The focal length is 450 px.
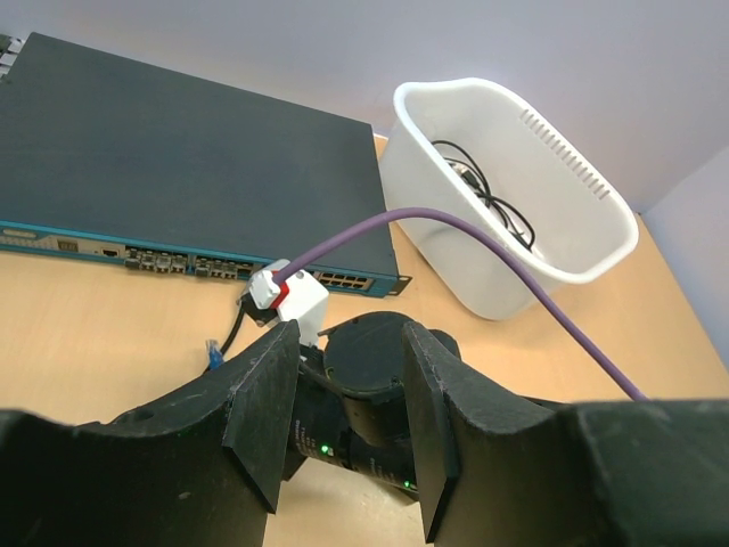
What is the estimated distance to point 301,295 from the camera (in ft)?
0.98

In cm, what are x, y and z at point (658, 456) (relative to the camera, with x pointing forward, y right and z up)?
(3.2, 2.1, -1.3)

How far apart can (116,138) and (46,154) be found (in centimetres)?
6.9

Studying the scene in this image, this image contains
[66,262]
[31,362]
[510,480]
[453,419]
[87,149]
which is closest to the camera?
[510,480]

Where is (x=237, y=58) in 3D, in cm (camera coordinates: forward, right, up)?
(61.8, -18.2, 30.9)

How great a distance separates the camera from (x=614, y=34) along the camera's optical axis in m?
0.64

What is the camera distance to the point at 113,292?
429mm

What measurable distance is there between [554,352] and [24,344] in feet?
1.98

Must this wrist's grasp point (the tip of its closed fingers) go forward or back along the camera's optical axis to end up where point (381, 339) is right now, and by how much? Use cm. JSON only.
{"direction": "forward", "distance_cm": 9.3}

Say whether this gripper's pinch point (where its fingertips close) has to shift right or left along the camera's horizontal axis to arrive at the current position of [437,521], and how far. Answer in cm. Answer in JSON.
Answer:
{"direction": "right", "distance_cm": 1.7}

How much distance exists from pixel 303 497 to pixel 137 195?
33.5 cm

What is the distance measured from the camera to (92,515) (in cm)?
4.3

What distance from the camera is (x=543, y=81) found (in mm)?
691

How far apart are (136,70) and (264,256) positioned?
0.30 m

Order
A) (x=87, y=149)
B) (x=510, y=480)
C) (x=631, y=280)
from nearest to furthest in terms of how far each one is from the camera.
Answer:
(x=510, y=480) < (x=87, y=149) < (x=631, y=280)

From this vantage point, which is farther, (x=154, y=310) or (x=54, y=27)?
(x=54, y=27)

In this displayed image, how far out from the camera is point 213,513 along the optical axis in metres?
0.07

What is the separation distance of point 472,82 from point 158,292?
52.0cm

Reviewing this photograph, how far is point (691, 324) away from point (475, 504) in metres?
0.92

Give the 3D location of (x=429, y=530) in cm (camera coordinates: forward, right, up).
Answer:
(8.1, 1.1, -4.6)

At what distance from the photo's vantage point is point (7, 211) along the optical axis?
0.39 m

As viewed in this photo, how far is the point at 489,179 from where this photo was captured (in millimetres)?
753

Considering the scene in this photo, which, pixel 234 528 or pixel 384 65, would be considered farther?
pixel 384 65

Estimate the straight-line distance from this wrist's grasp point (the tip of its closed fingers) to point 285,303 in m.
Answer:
0.15

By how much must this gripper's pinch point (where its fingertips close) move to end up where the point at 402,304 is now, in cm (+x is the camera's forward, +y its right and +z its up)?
(41.0, 5.0, -1.5)

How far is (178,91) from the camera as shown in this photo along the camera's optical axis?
553 mm
